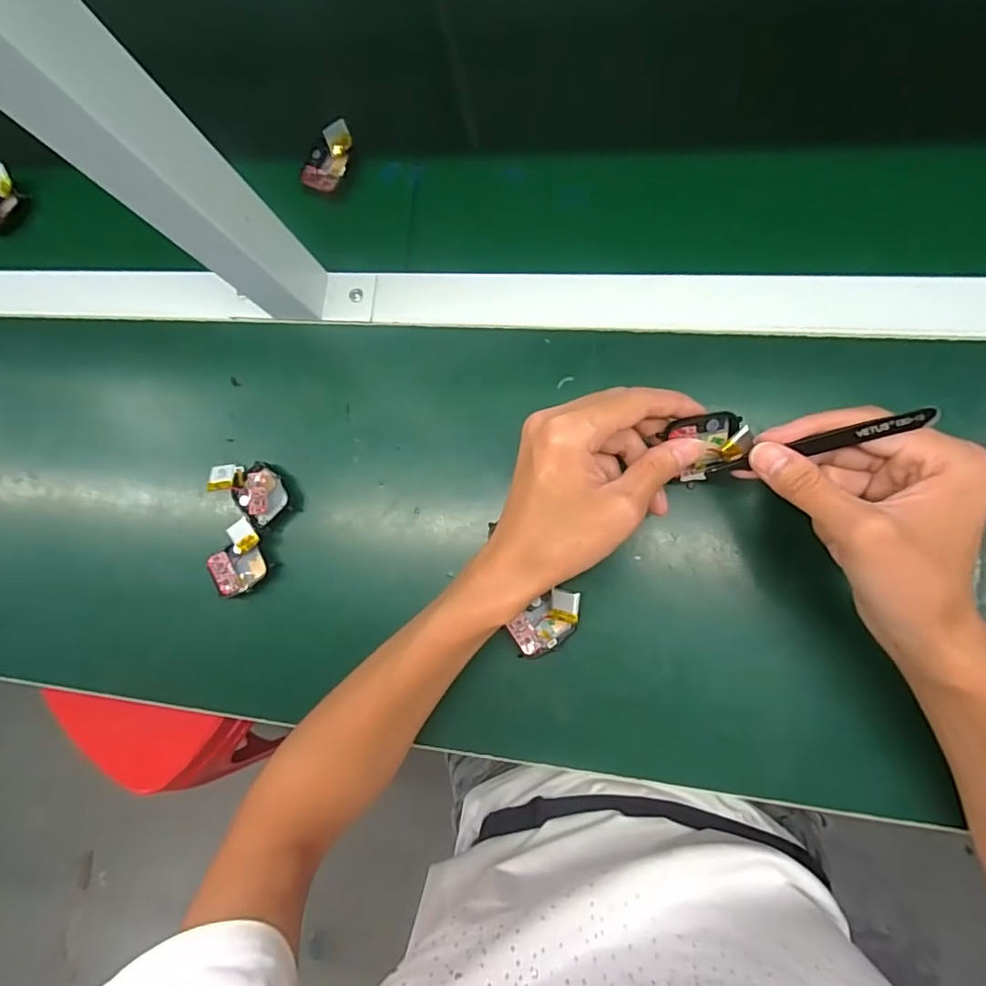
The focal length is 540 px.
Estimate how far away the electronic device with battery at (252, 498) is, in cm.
40.4
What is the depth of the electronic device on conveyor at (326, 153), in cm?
42.2
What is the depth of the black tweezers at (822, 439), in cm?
28.1
